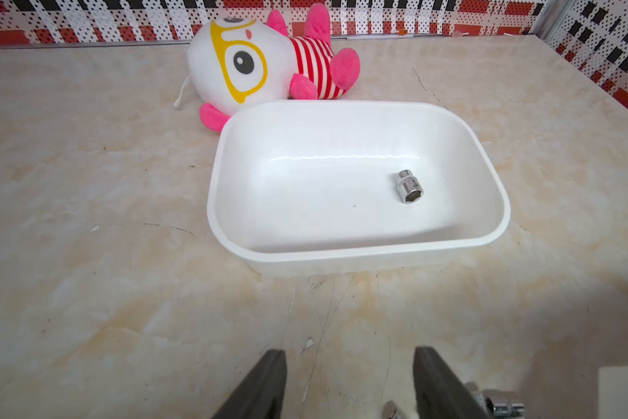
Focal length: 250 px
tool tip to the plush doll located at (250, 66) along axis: 25.2cm
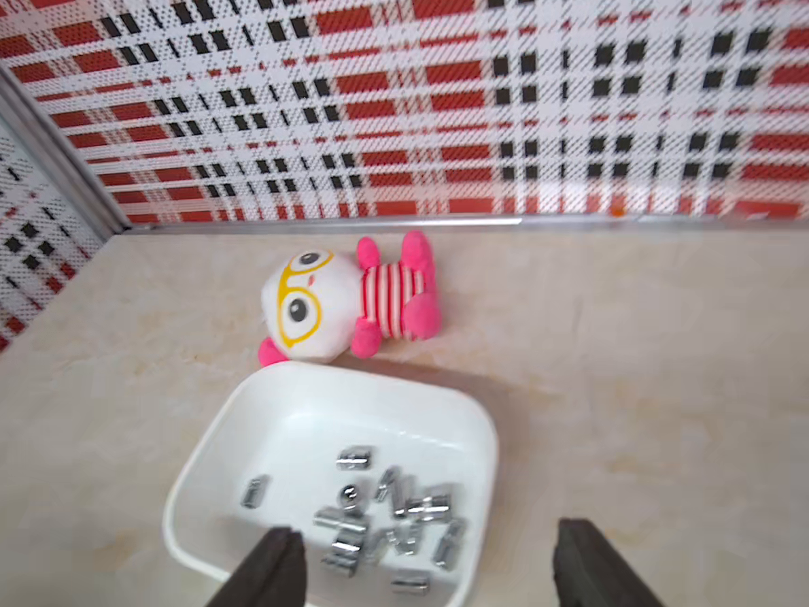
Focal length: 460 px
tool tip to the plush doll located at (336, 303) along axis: 34.9cm
